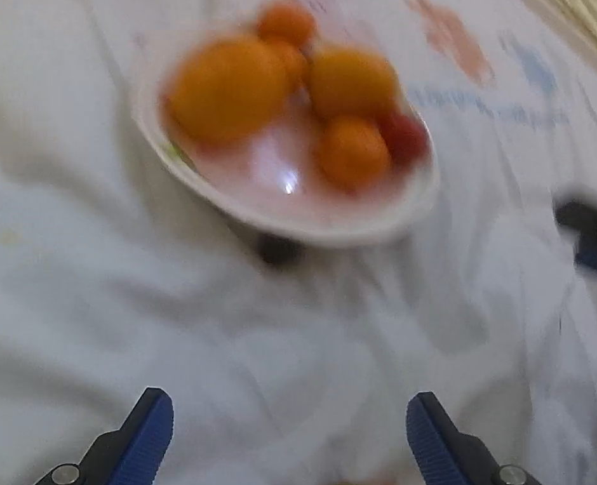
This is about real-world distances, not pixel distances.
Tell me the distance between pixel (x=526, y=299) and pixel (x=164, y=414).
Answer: About 25.8 centimetres.
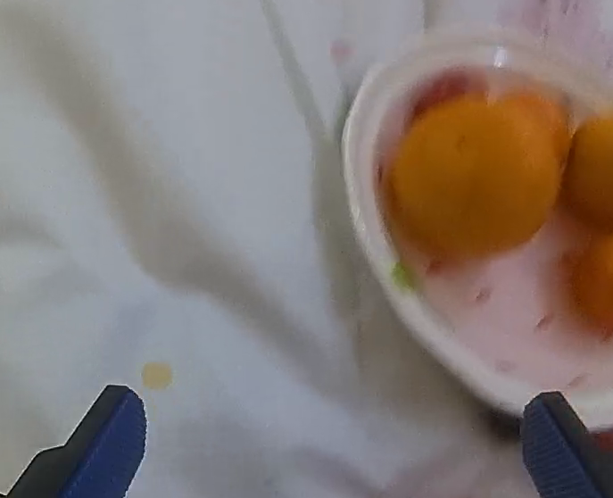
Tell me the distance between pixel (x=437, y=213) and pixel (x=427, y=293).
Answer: About 3.3 centimetres.
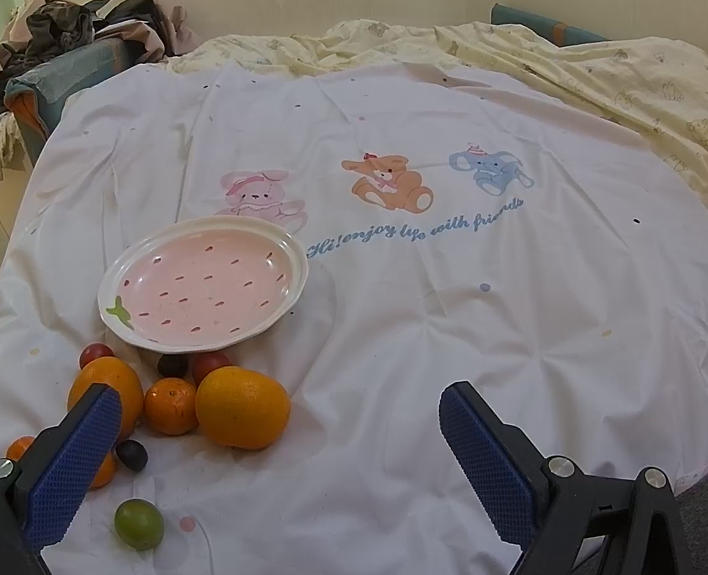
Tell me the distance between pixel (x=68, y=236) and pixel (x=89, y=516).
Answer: About 32.9 centimetres.
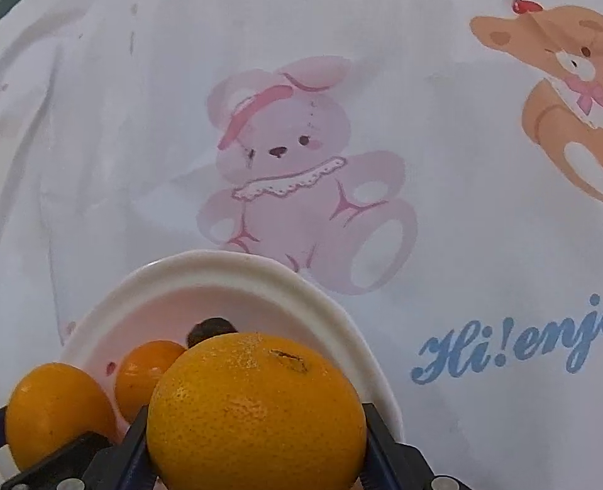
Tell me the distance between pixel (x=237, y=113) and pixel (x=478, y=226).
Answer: About 14.7 centimetres.
